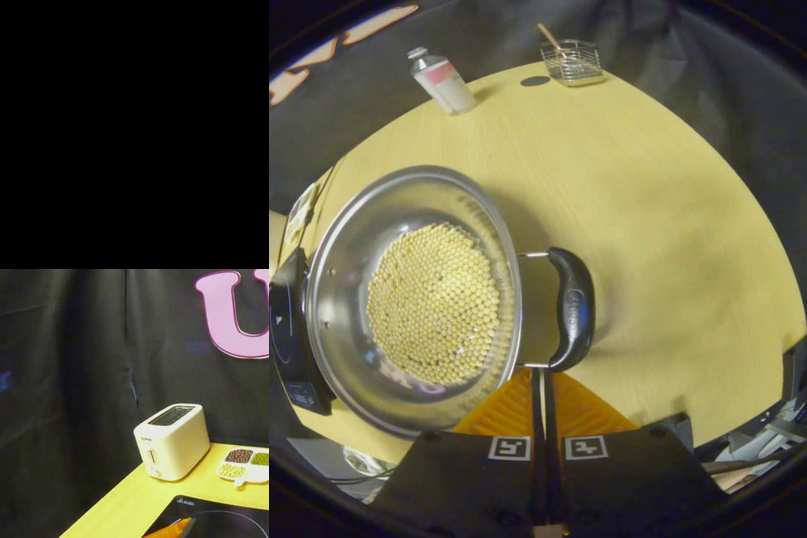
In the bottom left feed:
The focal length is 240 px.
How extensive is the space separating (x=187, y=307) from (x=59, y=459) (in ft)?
2.087

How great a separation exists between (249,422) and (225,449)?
124 mm

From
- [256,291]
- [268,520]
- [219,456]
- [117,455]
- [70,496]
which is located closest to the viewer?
[268,520]

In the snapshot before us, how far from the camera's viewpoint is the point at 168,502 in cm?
52.8

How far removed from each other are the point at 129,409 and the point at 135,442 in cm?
14.3

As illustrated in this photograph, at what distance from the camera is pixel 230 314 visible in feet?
1.828

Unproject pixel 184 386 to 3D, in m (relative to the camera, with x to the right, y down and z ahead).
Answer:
(0.153, -0.060, 0.735)

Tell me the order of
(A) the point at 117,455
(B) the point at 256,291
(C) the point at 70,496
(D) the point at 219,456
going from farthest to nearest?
(A) the point at 117,455
(C) the point at 70,496
(D) the point at 219,456
(B) the point at 256,291

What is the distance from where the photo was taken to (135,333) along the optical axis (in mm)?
813

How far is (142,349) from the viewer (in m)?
0.804

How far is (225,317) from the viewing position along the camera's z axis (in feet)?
1.872

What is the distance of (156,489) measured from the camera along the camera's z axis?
23.19 inches

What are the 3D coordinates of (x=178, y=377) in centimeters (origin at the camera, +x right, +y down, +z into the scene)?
(13.6, -9.2, 73.9)

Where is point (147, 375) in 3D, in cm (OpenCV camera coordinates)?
(4.3, -10.7, 81.6)

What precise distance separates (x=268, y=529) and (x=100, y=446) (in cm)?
63.1

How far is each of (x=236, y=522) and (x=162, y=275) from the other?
79.2 centimetres

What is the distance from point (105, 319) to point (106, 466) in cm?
56.8

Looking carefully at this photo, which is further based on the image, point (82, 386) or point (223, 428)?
point (82, 386)

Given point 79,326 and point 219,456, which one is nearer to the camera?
point 219,456

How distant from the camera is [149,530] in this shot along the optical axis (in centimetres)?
41.1

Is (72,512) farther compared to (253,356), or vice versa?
(72,512)

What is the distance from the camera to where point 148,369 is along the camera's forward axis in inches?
31.92

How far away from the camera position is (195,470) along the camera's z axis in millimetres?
619
